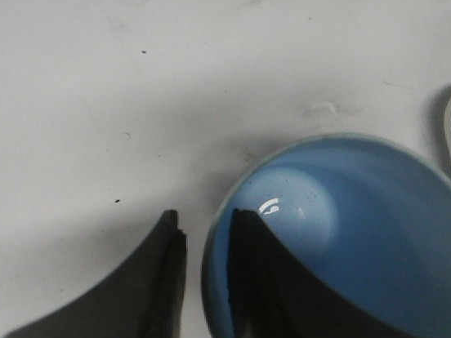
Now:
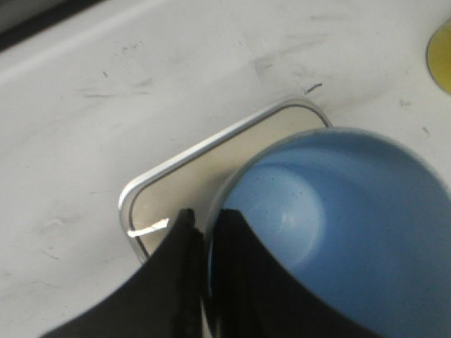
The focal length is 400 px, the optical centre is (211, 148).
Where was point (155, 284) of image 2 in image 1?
on the gripper
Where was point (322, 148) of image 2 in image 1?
moved
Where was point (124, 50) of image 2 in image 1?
out of view
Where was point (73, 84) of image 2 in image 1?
out of view
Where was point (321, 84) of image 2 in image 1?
out of view
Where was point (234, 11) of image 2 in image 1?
out of view
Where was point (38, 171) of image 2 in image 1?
[323, 31]
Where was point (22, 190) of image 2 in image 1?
[295, 50]
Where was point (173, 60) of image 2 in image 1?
out of view
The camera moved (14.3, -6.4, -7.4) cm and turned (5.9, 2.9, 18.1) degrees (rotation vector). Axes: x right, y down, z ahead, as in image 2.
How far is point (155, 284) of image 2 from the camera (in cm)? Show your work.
Match in image 1: it moves with the camera, so can't triangulate
Depth by eye ≈ 7.9 cm
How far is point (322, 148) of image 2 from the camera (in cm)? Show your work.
Match in image 1: it moved, so can't triangulate
Depth by eye ≈ 17.2 cm
